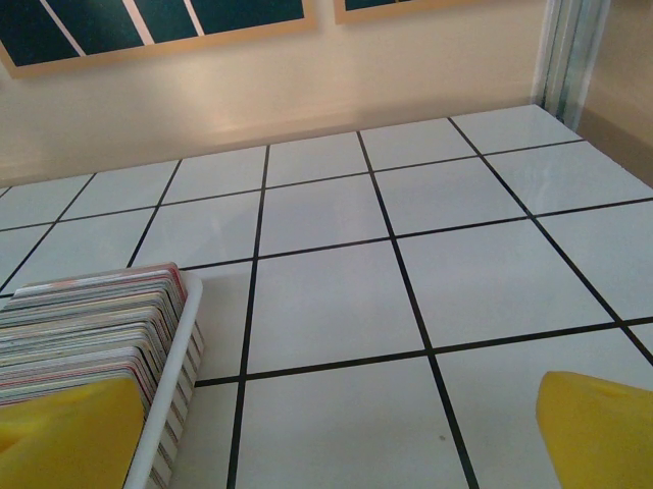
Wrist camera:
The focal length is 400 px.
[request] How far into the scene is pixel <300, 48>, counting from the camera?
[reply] 42.1 centimetres
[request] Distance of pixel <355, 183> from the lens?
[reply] 35.7 centimetres
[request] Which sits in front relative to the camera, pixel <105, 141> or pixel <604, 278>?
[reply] pixel <604, 278>
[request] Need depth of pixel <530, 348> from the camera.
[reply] 20.5 centimetres
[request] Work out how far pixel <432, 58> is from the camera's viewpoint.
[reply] 43.5 centimetres
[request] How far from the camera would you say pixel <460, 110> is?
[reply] 46.5 centimetres
